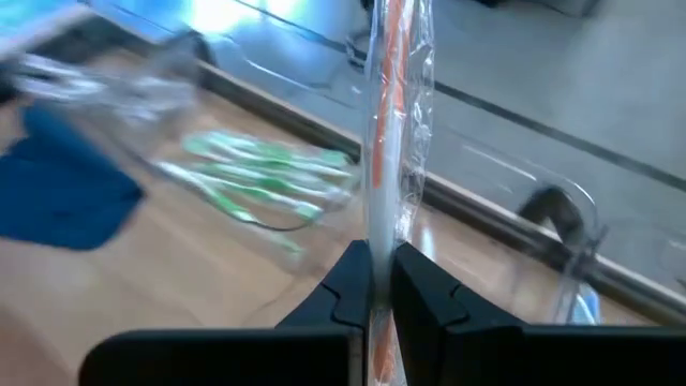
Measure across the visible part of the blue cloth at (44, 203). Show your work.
Physical size ~ 12.1 cm
Opposite edges: (18, 239), (89, 144)
Apparent size = sqrt((89 - 18)**2 + (239 - 144)**2) = 119 px
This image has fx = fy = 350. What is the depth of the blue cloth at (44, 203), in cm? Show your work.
Depth = focal length * physical size / apparent size = 350 * 12.1 / 119 = 35.6 cm
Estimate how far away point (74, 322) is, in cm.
30.7
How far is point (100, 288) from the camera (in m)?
0.325
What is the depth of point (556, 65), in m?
1.877
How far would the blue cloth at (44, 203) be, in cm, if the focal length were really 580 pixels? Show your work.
Depth = focal length * physical size / apparent size = 580 * 12.1 / 119 = 59.0 cm
